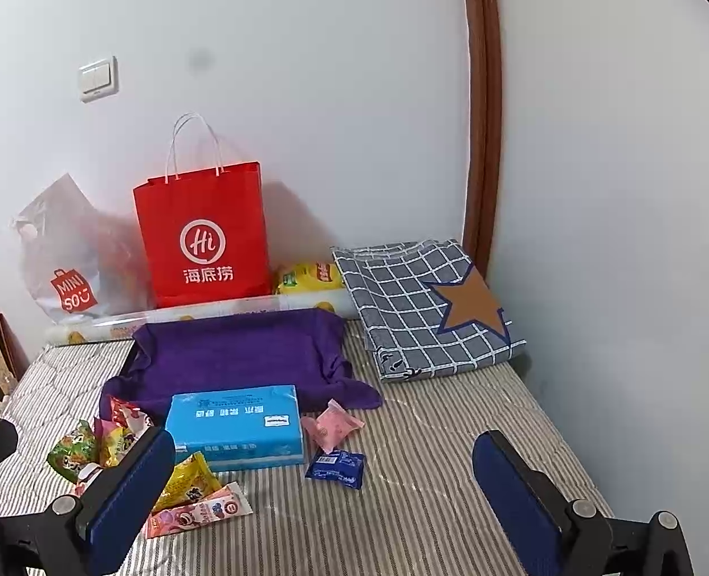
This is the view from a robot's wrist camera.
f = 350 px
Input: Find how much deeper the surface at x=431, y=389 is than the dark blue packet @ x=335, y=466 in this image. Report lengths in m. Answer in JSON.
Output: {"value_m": 0.142}
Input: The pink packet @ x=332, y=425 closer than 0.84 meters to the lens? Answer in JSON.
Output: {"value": true}
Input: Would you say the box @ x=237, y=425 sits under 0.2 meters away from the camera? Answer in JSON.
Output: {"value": false}
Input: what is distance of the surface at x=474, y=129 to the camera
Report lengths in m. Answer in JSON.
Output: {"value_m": 0.693}
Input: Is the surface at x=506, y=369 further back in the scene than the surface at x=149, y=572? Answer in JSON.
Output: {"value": true}
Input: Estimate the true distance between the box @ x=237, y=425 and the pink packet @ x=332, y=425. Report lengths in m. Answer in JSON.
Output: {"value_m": 0.112}
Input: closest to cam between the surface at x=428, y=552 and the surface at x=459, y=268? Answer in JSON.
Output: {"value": "surface at x=428, y=552"}
